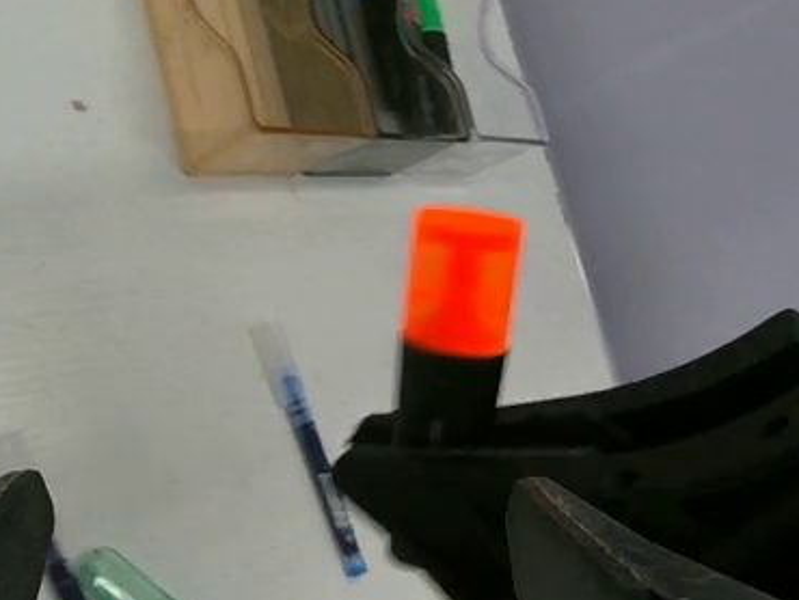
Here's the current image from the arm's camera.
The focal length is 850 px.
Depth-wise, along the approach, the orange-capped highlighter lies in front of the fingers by 6 cm.
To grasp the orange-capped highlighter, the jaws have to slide right.
